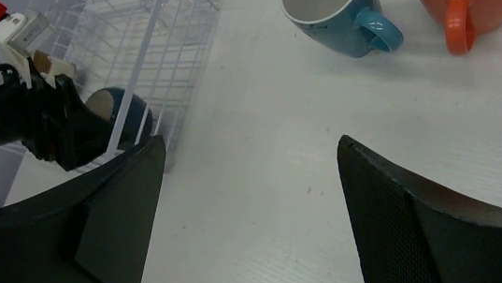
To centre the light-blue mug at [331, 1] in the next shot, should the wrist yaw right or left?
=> right
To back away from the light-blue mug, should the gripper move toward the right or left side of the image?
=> left
